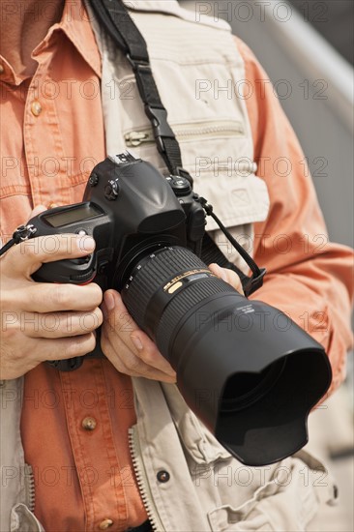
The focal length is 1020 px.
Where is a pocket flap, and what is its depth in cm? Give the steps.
Location: (234, 198)
Endpoints: (194, 190), (268, 205)
Size in the image = sqrt((268 - 194)^2 + (205 - 190)^2) = 76 px
Actual size ≈ 7.6 cm
Distance from the camera = focal length * actual size / size in the image = 1020 * 7.6 / 76 = 102.0 cm
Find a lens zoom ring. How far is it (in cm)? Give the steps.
Location: (157, 279)
Endpoints: (127, 307), (189, 250)
Size in the image = sqrt((189 - 127)^2 + (307 - 250)^2) = 84 px
Actual size ≈ 7.2 cm
Distance from the camera = focal length * actual size / size in the image = 1020 * 7.2 / 84 = 87.4 cm
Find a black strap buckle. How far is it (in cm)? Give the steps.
Location: (160, 126)
Endpoints: (153, 107), (164, 152)
Size in the image = sqrt((164 - 153)^2 + (152 - 107)^2) = 46 px
Actual size ≈ 4.4 cm
Distance from the camera = focal length * actual size / size in the image = 1020 * 4.4 / 46 = 97.6 cm
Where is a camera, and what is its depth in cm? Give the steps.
Location: (191, 309)
Endpoints: (87, 184), (305, 442)
Size in the image = sqrt((305 - 87)^2 + (442 - 184)^2) = 338 px
Actual size ≈ 27.9 cm
Distance from the camera = focal length * actual size / size in the image = 1020 * 27.9 / 338 = 84.2 cm
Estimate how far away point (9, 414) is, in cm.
92.5
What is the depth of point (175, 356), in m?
0.826
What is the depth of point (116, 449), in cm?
95.5
